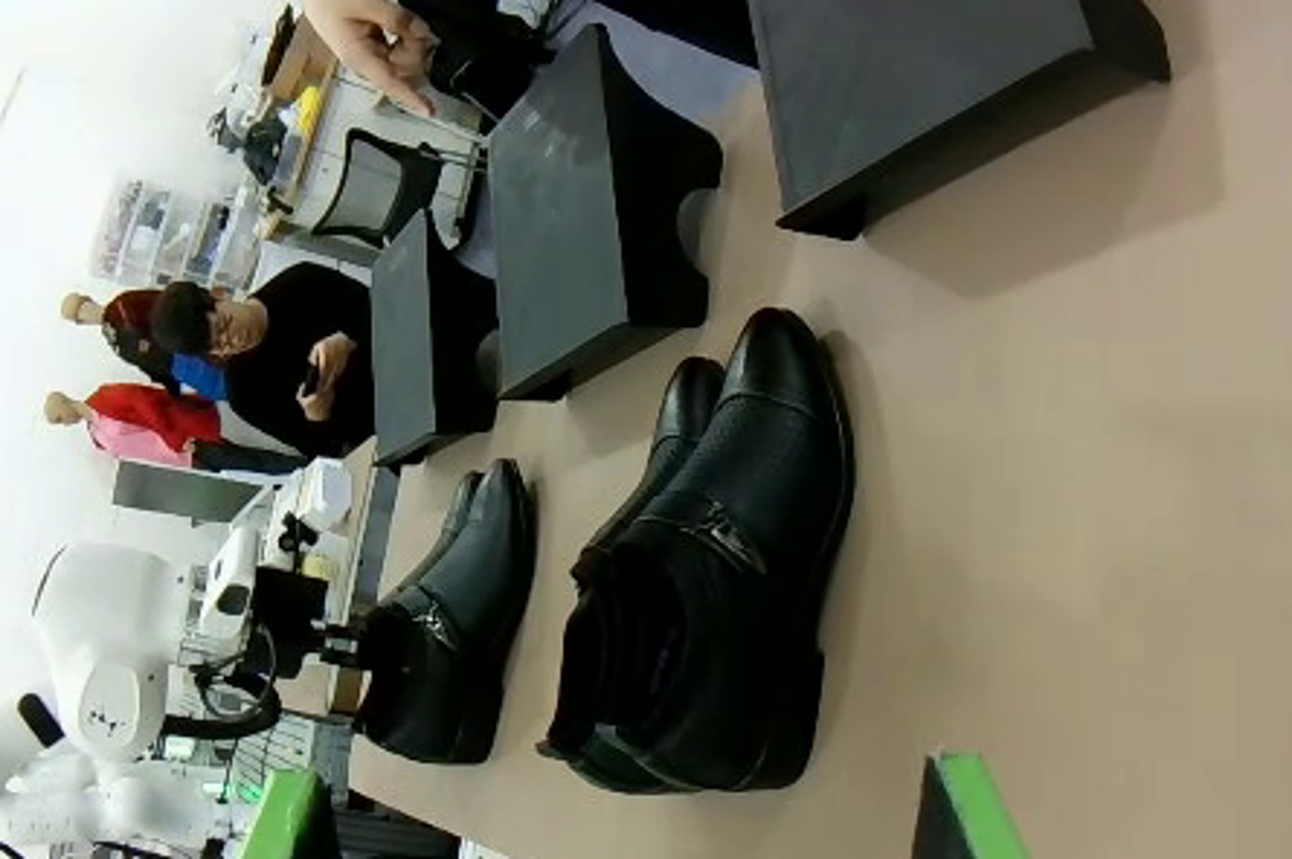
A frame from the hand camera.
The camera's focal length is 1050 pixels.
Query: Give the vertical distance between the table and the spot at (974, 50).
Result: 6.9 centimeters
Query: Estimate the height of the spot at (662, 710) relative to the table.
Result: 8.0 centimeters
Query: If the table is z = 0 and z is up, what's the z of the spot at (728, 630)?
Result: 6.3 centimeters
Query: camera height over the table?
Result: 34.4 centimeters
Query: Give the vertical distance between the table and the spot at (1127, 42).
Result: 3.2 centimeters
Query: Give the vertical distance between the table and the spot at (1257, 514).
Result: 0.0 centimeters
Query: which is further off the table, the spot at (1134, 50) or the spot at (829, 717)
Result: The spot at (1134, 50)
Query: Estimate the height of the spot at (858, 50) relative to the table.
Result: 7.7 centimeters
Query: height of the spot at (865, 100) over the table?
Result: 7.1 centimeters
